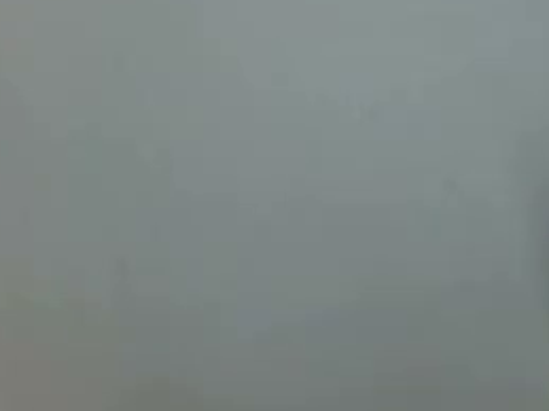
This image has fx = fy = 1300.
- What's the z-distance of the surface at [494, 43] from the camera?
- 0.155 metres
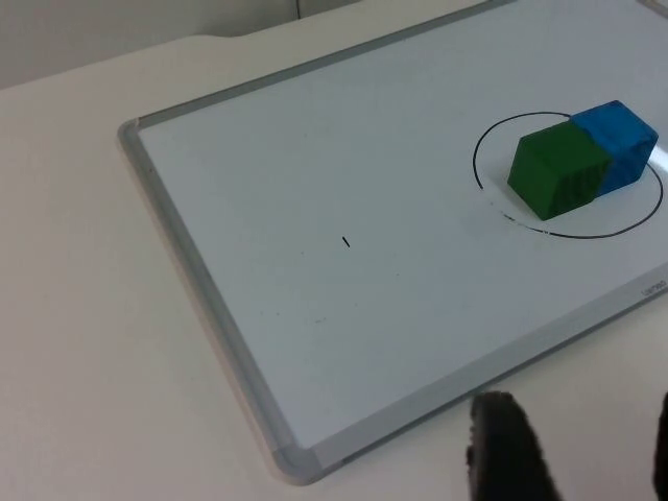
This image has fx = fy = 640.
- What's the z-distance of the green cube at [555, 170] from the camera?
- 0.481 metres
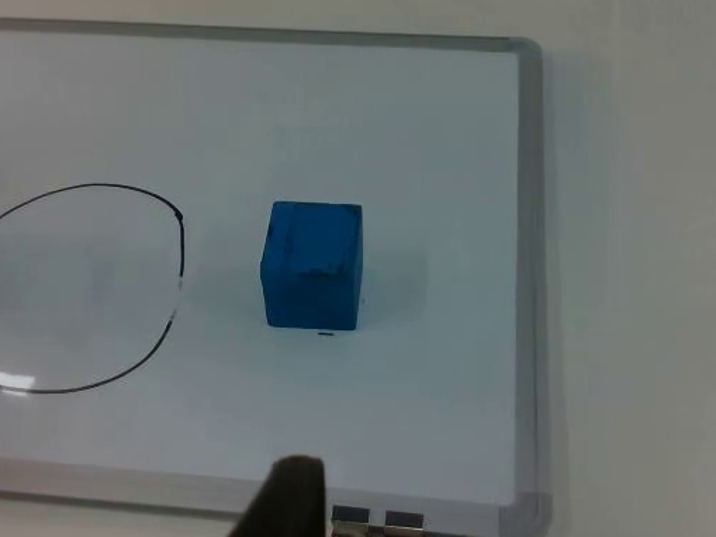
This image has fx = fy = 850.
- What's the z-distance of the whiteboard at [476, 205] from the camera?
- 0.538 metres
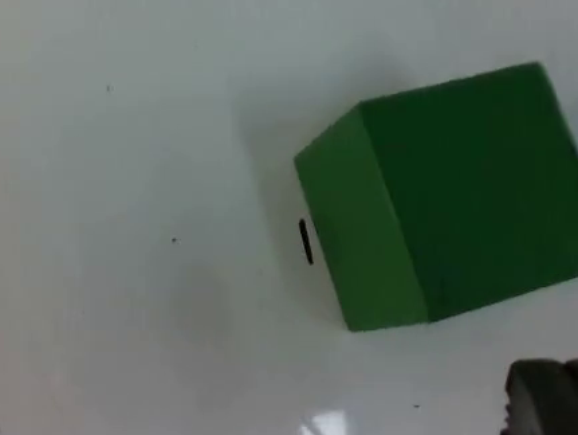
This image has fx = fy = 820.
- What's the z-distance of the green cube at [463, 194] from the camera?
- 0.181 metres
